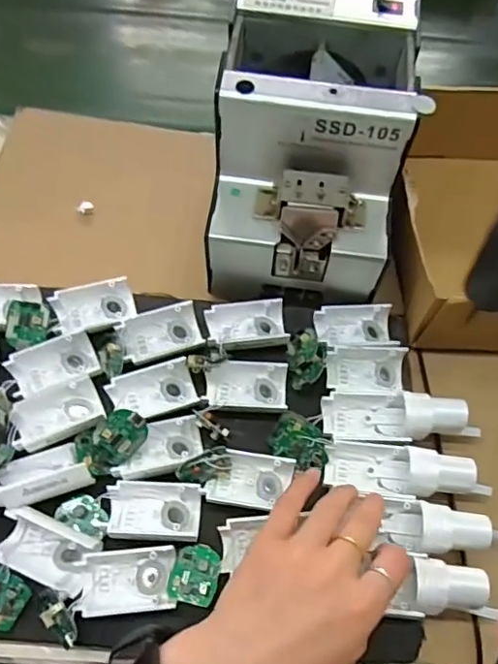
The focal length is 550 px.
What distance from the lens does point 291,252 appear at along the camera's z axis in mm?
381

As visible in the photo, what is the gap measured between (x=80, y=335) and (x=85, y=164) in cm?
18.6

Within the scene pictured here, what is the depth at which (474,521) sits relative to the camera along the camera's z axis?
1.048ft

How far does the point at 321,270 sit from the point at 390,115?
0.11 metres

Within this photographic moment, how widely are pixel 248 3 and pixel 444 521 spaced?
356mm

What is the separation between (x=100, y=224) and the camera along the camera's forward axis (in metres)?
0.47

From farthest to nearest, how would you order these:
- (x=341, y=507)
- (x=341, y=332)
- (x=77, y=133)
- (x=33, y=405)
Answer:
(x=77, y=133) → (x=341, y=332) → (x=33, y=405) → (x=341, y=507)

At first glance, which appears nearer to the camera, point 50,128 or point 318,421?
point 318,421

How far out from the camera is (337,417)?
1.248 ft

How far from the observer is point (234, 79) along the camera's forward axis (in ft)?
1.13

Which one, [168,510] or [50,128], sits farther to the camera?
[50,128]

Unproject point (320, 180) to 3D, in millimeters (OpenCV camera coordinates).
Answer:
(47, -99, 367)

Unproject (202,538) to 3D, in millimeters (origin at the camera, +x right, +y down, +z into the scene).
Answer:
(-30, 131, 340)

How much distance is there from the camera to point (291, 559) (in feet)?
0.89

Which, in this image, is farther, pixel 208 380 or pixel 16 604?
pixel 208 380

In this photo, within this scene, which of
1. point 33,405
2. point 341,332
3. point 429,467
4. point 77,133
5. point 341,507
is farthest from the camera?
point 77,133

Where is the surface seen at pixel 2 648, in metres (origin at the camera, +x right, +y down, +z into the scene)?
(-0.150, 0.193, 0.325)

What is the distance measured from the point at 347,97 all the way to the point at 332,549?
266 mm

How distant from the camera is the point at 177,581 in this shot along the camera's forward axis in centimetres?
32.4

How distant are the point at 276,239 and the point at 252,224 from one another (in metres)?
0.02

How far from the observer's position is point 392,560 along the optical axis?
0.913ft

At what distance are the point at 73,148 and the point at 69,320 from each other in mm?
189

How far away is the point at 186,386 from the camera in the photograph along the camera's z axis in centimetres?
39.1
